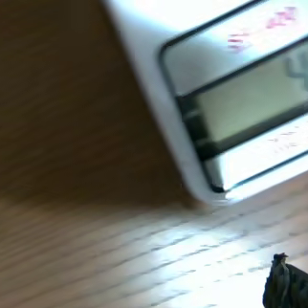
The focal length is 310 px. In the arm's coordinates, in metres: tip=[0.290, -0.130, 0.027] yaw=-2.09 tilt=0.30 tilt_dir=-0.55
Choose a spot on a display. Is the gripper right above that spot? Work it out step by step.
Display: pixel (274, 91)
Where the gripper would land: (117, 236)
Offset right in the image ≈ 0.052 m
Offset up in the image ≈ 0.060 m
Image right, in the arm's axes = (cos(yaw), sin(yaw)) = (cos(-2.09), sin(-2.09)) = (-0.496, -0.868)
Image up, in the arm's axes = (-sin(yaw), cos(yaw)) = (0.868, -0.496)
Move = offset right · image right + offset up · image up = 0.052 · (-0.496, -0.868) + 0.060 · (0.868, -0.496) = (0.026, -0.075) m
Goal = tip + move = (0.290, -0.130) + (0.026, -0.075) = (0.316, -0.205) m
Length of the move = √(0.026² + (-0.075)²) = 0.079 m
Lined up (within 0.02 m)? 0.079 ≥ 0.02, so no
